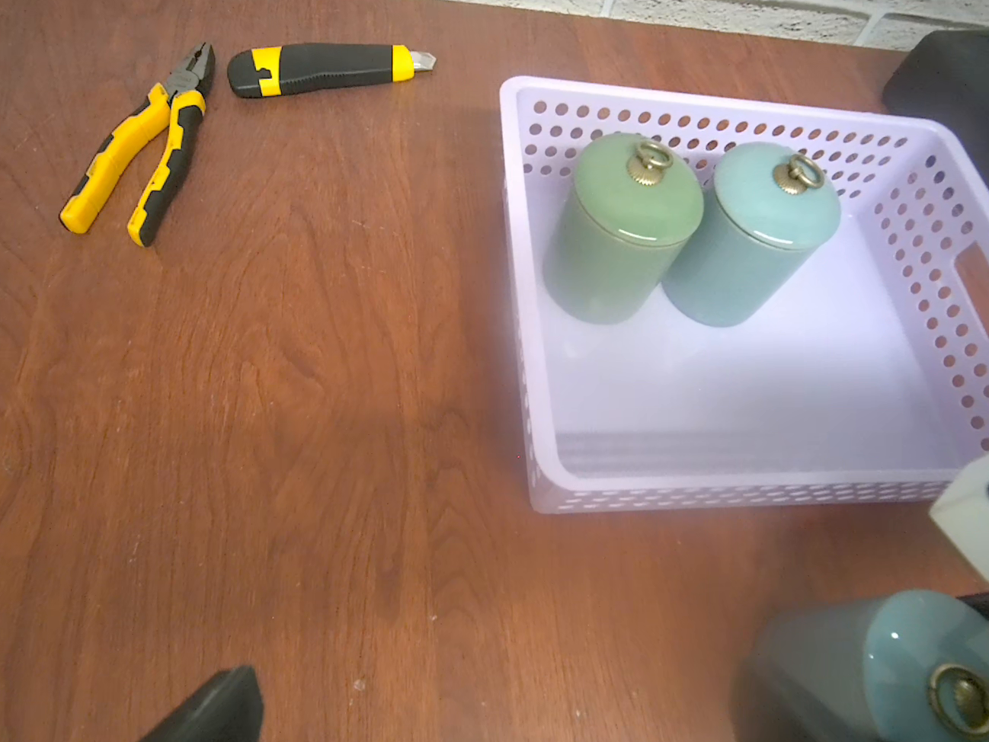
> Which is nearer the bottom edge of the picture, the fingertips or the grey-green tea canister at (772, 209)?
The fingertips are nearer the bottom of the picture than the grey-green tea canister at (772, 209).
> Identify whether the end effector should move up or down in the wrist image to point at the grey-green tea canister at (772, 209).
Judging by the wrist camera, the tool tip reaches alignment with the grey-green tea canister at (772, 209) by moving up.
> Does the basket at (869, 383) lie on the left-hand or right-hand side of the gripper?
Aligning the TCP with the basket at (869, 383) requires a shift to the right.
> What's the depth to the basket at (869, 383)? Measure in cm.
The basket at (869, 383) sits 37.2cm from the camera.
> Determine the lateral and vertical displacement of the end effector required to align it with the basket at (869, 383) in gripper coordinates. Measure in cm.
The alignment correction needed for the basket at (869, 383) in the gripper's own frame is 26.8cm to the right and 7.6cm down.
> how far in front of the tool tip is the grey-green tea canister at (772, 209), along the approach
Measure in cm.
Along the tool axis, the grey-green tea canister at (772, 209) sits beyond the tool tip by 25.2cm.
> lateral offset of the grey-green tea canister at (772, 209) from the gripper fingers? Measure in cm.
Measured sideways from the fingers, the position of the grey-green tea canister at (772, 209) is 16.1cm to the right.
